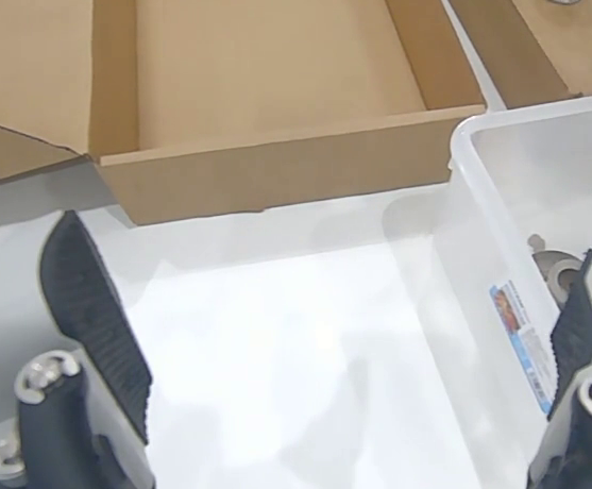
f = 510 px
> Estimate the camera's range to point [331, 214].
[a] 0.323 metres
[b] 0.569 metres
[a]
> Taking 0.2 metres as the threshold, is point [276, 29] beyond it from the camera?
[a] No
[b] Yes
[b]
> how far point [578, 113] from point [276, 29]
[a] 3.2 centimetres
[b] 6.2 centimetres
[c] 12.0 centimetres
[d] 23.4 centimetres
[d]
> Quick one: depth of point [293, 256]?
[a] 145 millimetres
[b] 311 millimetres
[b]
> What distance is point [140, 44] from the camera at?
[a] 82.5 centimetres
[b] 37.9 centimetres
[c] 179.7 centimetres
[b]
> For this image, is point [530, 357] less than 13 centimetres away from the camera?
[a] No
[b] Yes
[a]
